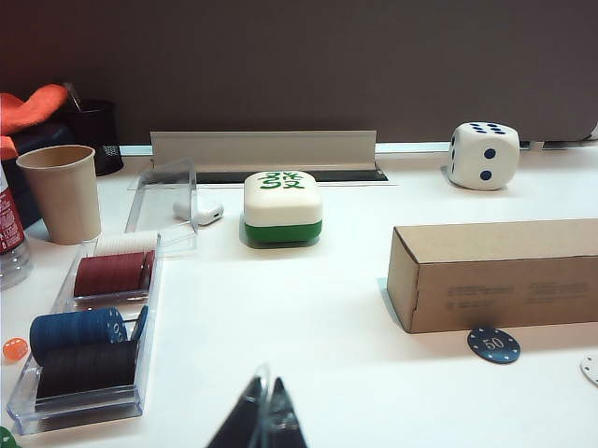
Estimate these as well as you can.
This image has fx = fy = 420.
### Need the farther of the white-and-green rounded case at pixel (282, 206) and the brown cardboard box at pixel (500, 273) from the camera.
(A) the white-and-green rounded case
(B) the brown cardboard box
(A) the white-and-green rounded case

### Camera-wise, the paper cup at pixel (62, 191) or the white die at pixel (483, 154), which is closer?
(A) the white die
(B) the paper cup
(B) the paper cup

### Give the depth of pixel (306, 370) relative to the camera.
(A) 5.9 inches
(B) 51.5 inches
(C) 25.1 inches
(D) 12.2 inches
(D) 12.2 inches

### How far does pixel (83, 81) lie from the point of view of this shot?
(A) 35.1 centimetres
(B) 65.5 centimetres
(B) 65.5 centimetres

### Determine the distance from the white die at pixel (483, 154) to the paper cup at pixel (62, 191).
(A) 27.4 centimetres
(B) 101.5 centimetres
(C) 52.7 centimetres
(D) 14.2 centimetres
(C) 52.7 centimetres

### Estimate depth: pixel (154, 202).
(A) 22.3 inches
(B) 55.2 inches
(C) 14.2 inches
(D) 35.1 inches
(A) 22.3 inches

